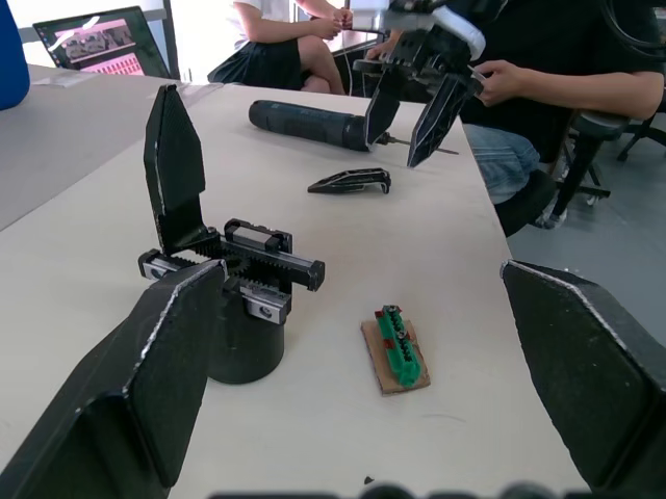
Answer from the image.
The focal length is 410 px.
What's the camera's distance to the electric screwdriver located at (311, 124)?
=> Approx. 49.1 centimeters.
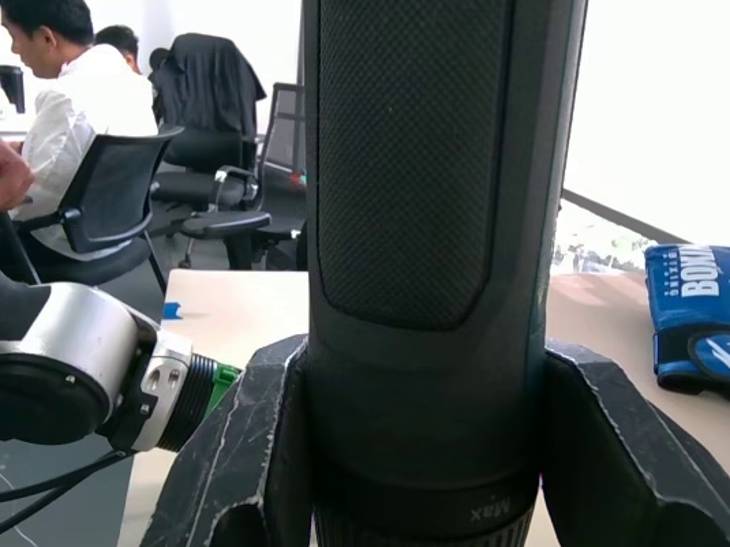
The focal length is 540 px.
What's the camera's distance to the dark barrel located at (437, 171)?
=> Approx. 6.0 centimeters.
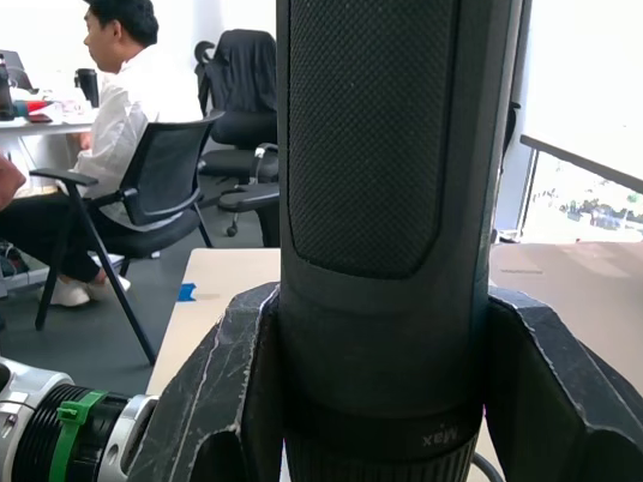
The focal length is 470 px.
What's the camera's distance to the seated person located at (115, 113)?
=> Approx. 148.6 centimeters.
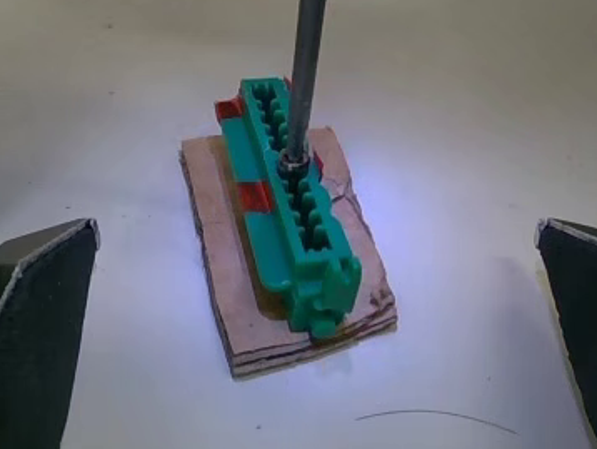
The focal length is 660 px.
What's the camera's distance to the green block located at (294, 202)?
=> Approx. 10.3 centimeters.
